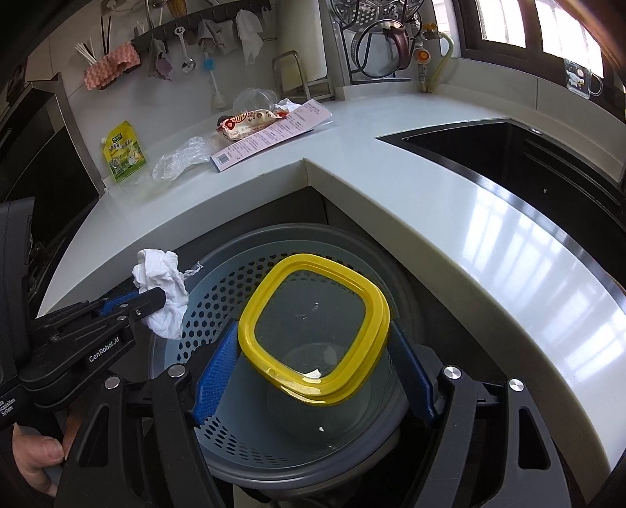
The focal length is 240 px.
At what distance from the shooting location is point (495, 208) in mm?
139

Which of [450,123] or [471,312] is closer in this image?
[471,312]

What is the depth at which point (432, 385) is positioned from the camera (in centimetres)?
6.5

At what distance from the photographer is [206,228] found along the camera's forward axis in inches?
9.79

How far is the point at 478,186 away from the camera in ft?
0.525

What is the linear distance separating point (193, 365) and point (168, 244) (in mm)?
210

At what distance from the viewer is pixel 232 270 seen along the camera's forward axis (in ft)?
0.961

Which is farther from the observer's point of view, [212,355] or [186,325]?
[186,325]

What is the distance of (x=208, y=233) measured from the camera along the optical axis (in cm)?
25.7

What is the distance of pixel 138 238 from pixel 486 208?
0.329m

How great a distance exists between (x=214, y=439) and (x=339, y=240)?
0.783 feet

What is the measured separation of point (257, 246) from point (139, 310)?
0.168m

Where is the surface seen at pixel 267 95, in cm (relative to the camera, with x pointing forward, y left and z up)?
(32.8, 7.9, 29.1)

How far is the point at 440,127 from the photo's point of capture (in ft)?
0.907

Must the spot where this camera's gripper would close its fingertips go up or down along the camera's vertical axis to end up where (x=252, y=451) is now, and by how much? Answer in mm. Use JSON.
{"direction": "down", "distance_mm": 146}

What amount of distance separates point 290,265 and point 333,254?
154 millimetres

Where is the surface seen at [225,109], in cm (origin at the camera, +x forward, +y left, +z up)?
(60.8, 28.3, 50.0)

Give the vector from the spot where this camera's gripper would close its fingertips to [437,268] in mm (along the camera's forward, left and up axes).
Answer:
(3, -73, 36)

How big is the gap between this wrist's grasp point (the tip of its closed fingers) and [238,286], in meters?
0.211

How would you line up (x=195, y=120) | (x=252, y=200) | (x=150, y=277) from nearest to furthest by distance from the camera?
1. (x=150, y=277)
2. (x=252, y=200)
3. (x=195, y=120)

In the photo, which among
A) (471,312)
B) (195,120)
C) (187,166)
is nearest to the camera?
(471,312)

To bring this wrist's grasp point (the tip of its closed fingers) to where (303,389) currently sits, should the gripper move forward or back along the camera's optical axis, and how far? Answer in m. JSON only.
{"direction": "back", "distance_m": 0.038}

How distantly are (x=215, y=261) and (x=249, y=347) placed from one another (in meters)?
0.197

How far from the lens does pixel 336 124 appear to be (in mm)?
333

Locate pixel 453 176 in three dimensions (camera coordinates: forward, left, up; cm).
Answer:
(17.6, -12.2, 8.0)

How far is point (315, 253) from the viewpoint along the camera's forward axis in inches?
11.15

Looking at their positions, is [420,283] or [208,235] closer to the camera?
[420,283]
